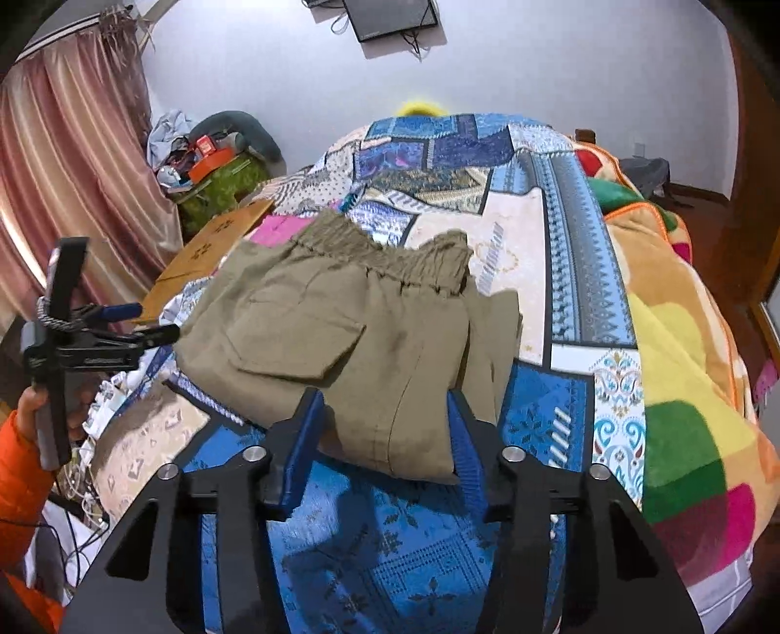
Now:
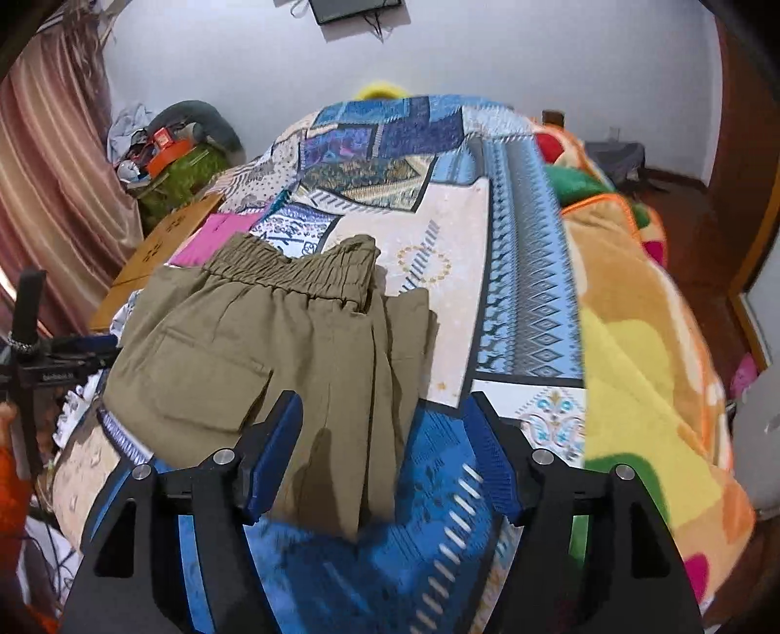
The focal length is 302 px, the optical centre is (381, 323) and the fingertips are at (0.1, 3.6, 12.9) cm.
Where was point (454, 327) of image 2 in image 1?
[530, 306]
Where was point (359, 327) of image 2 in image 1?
[453, 309]
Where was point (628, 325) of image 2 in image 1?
[666, 307]
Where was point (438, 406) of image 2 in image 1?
[527, 363]
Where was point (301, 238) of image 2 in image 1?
[385, 230]
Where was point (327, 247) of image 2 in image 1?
[413, 241]
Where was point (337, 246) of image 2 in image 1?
[429, 243]
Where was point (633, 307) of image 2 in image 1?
[669, 294]
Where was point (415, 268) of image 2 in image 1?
[489, 261]
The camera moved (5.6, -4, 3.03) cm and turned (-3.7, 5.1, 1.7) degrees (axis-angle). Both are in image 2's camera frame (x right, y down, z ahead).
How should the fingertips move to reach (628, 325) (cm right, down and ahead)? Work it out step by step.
In image 1: (666, 307)
Lens distortion: too large to triangulate
Estimated depth ≈ 19.5 cm
Right of the camera ≈ 21.3 cm
Down from the camera ≈ 0.1 cm
From the fingertips = (right, down, depth) - fingertips = (21.3, 0.1, 19.5) - (0.1, 3.6, 12.9) = (21.2, -3.5, 6.6) cm
Between the fingers? no
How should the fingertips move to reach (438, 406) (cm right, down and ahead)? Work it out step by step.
In image 1: (527, 363)
Lens distortion: small
Corrected for the turn = (527, 363) rotated by (3.7, -5.1, -1.7) degrees = (495, 338)
Shift in y = 338 - 406 = -68 px
Pixels from centre = 338 - 323 = 15 px
Depth = (focal length × move down - pixels from centre × move ahead) / shift = (302 × (-4) - 15 × 3.03) / (-68) = (-1208 - 45.45) / (-68) = -1253.45 / (-68) = 18.4 cm
Right of the camera ≈ 3.6 cm
Down from the camera ≈ 5.2 cm
From the fingertips = (right, down, depth) - fingertips = (3.6, 5.2, 18.4) - (0.1, 3.6, 12.9) = (3.5, 1.6, 5.5) cm
Between the fingers? no
